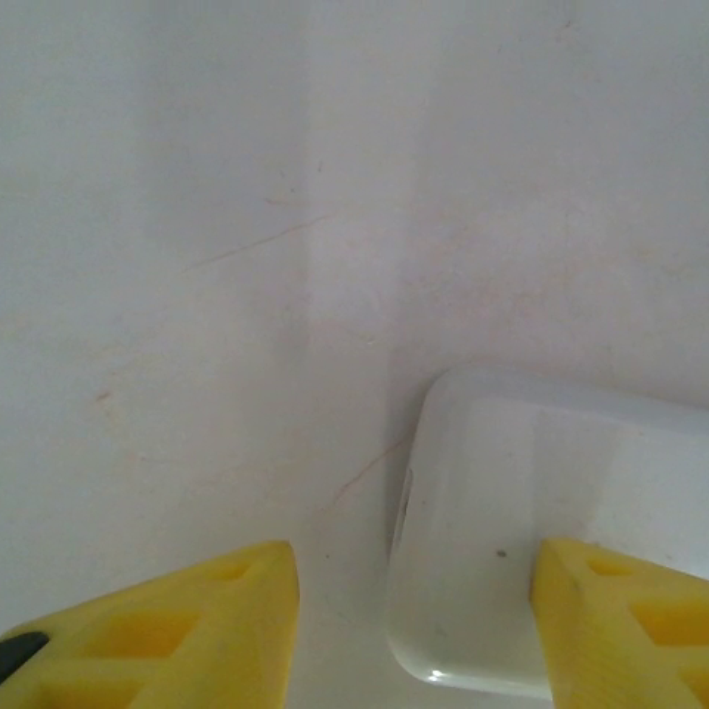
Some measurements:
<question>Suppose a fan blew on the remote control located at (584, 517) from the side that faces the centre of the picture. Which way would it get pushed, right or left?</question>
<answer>right</answer>
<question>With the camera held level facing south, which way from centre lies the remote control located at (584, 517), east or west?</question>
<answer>west</answer>
